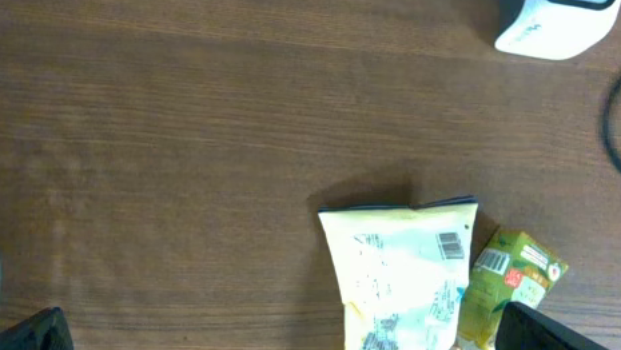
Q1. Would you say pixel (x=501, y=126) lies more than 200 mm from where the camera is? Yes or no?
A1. Yes.

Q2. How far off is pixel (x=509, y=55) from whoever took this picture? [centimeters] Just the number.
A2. 45.5

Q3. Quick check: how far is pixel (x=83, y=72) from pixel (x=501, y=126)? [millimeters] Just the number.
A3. 406

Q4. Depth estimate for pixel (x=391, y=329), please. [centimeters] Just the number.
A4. 35.8

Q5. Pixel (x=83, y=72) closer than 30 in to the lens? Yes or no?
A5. Yes.

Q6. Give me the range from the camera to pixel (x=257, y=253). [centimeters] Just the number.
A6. 39.4

